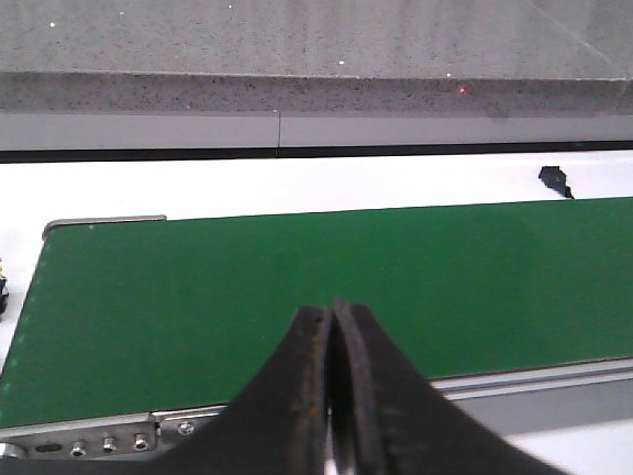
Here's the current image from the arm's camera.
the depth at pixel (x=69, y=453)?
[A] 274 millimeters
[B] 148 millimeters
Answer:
[A]
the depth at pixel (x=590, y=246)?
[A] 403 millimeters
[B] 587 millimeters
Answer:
[A]
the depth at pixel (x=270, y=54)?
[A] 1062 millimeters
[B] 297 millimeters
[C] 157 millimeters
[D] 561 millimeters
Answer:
[D]
